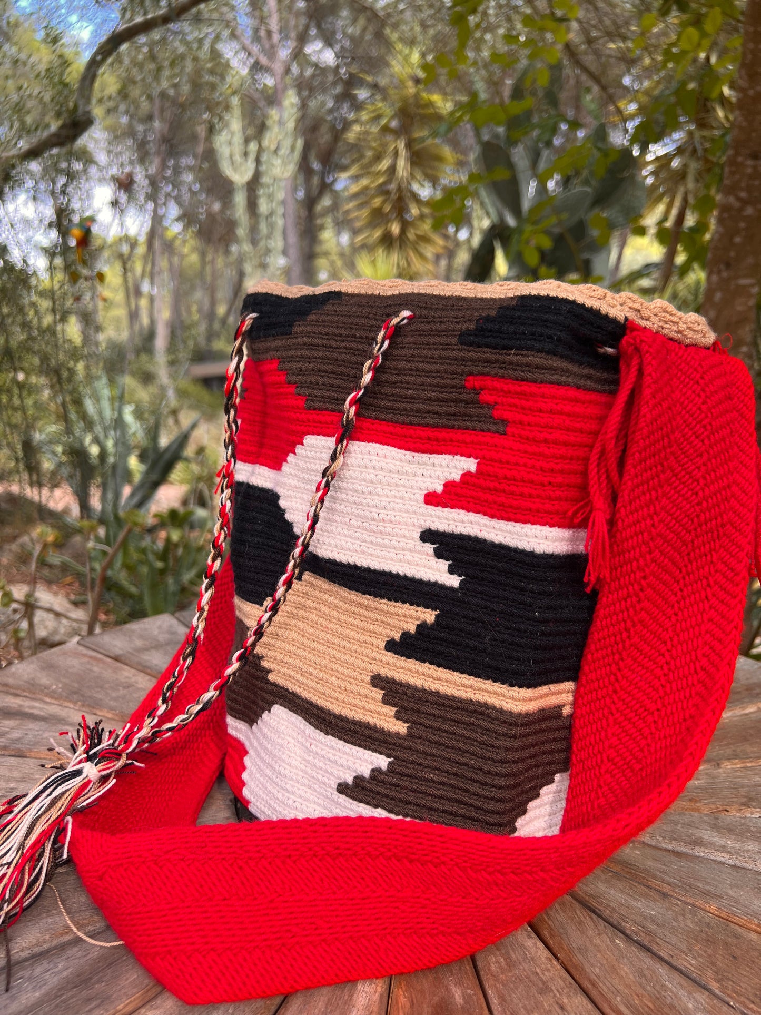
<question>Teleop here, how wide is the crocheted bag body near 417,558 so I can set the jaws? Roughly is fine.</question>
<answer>0.18 meters</answer>
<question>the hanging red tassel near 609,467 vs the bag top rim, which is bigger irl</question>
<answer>The bag top rim</answer>
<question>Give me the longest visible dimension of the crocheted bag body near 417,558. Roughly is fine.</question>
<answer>0.27 meters</answer>
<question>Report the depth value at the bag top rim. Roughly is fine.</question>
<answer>0.44 meters</answer>
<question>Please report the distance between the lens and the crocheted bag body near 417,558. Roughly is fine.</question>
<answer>0.45 meters</answer>
